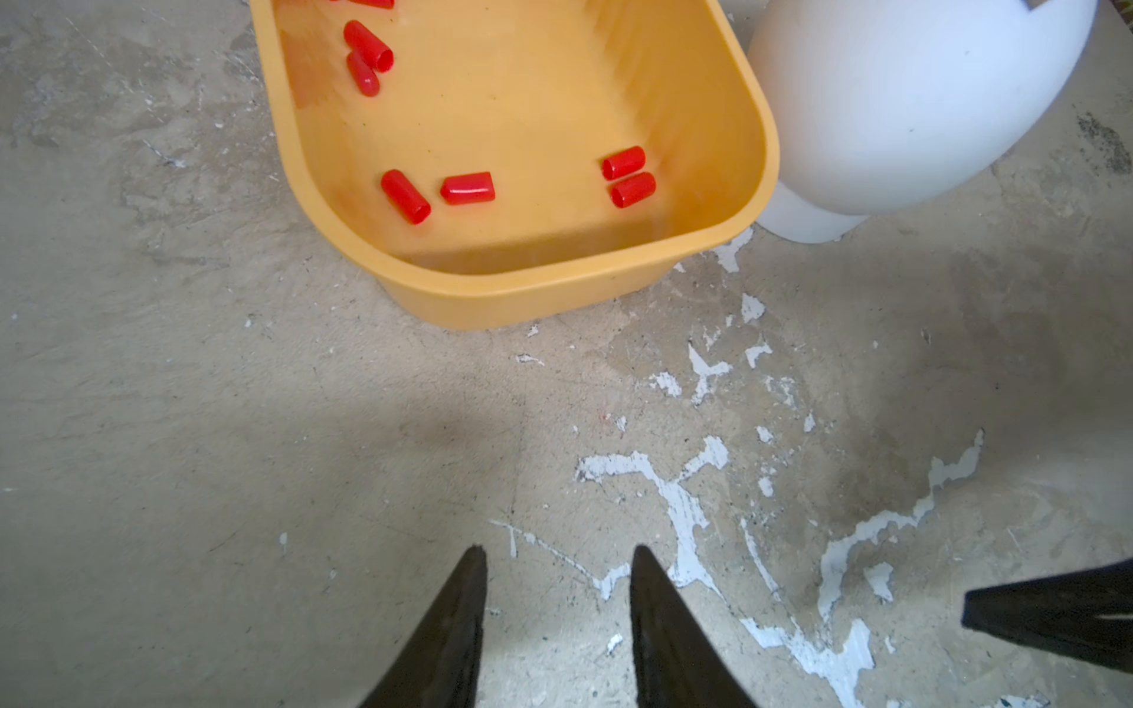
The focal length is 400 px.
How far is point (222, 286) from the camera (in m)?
0.154
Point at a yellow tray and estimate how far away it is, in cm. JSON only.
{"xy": [521, 87], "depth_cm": 20.6}
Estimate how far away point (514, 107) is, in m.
0.202
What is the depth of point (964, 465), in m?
0.206
